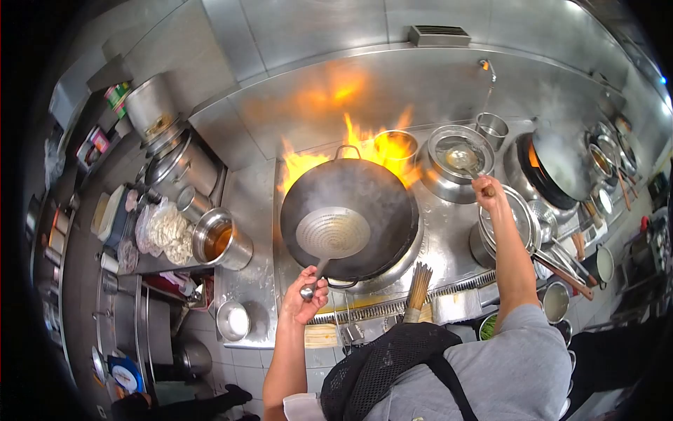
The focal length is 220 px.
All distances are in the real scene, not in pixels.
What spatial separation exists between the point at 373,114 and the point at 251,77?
25.47 inches

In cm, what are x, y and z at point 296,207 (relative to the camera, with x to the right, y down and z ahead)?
(-20.2, 0.1, 71.6)

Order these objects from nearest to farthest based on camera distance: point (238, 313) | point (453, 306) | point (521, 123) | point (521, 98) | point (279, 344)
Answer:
point (279, 344) → point (453, 306) → point (238, 313) → point (521, 98) → point (521, 123)

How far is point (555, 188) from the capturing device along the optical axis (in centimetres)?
66.3

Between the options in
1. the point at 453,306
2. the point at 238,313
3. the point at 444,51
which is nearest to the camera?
the point at 453,306

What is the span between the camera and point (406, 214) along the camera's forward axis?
2.238 feet

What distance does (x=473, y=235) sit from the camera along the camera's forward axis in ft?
2.512

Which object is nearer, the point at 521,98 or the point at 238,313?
the point at 238,313

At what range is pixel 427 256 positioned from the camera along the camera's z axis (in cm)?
78.5

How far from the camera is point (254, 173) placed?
1.080m

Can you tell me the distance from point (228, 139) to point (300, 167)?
60.8 cm

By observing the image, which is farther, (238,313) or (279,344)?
(238,313)

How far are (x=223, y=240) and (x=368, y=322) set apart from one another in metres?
0.658

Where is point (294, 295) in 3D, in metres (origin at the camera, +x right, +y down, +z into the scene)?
(-0.127, 0.183, 0.405)

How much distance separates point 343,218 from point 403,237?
0.760 ft

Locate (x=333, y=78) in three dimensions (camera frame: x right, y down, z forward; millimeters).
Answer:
(-106, -600, 878)

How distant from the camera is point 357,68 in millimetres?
853

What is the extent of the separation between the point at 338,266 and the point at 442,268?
1.363 feet

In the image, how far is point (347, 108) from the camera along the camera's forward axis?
1030 mm

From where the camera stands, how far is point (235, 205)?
3.341ft

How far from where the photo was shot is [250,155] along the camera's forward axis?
3.878 feet

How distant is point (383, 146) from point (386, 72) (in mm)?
433
